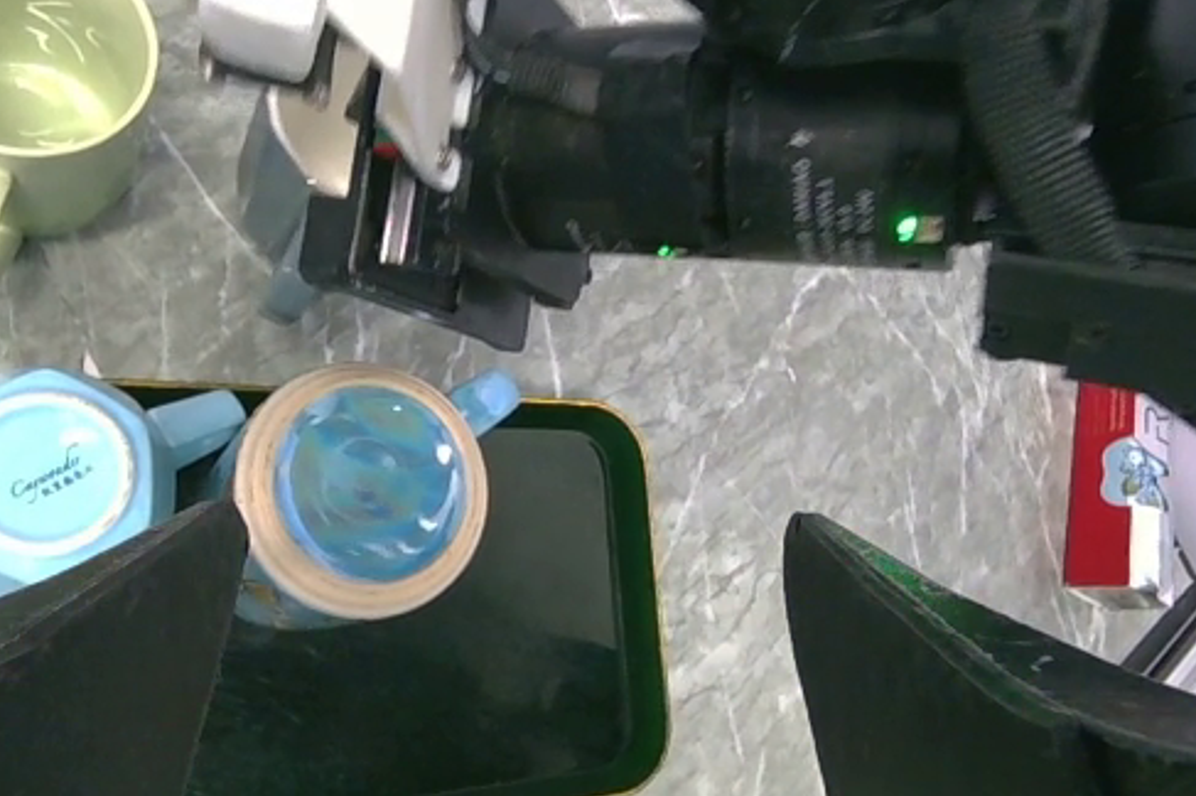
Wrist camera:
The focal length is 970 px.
If one arm comes in from the left edge of the photo and another from the right, which arm is farther from the light blue mug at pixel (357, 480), right or left? Answer: right
Should the camera pan right to bring the light blue mug to the centre of the shot? Answer: no
